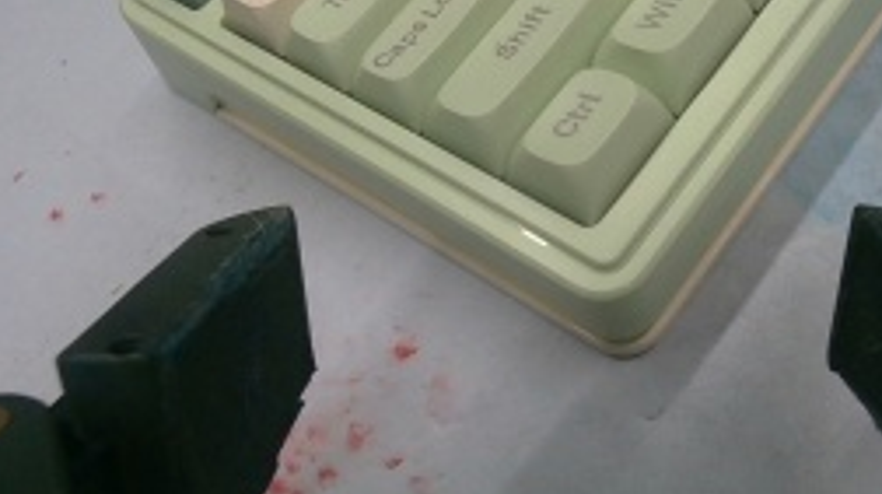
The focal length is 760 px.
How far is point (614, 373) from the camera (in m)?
0.128
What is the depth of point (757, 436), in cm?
11.7
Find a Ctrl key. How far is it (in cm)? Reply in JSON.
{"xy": [589, 138], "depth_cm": 11.4}
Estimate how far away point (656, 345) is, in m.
0.128
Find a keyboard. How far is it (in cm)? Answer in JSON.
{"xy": [544, 61], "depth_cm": 12.2}
